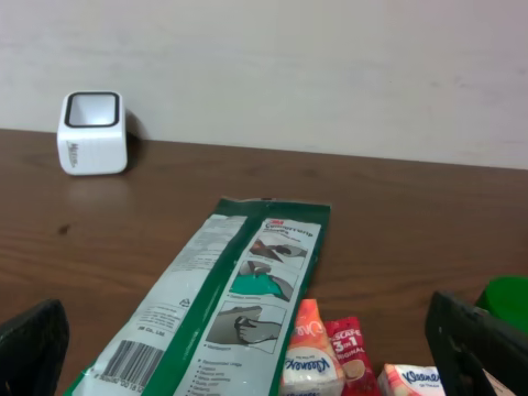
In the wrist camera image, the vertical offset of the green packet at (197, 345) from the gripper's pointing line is 5 inches down.
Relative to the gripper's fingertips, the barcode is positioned 3 inches to the left, 5 inches down and 4 inches forward.
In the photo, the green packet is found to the left of the gripper.
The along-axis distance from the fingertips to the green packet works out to 4 inches.
